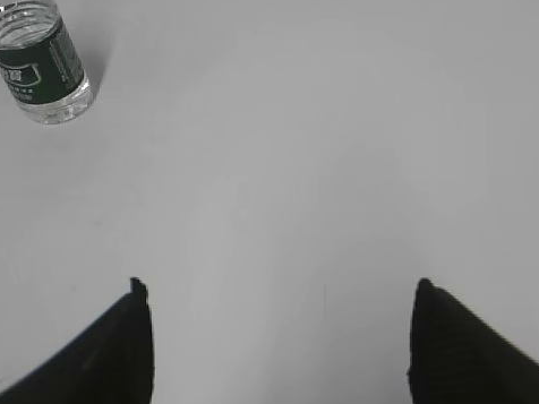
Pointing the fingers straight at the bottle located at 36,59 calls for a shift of 6.7 inches left and 0.2 inches up.
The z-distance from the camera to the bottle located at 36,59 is 15.9 inches.
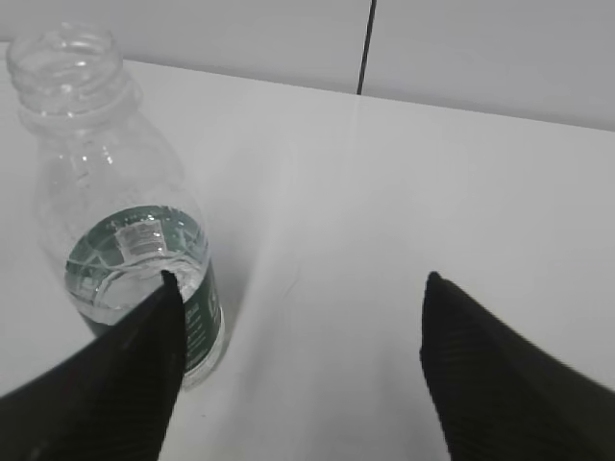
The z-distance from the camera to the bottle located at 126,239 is 7.2 inches.
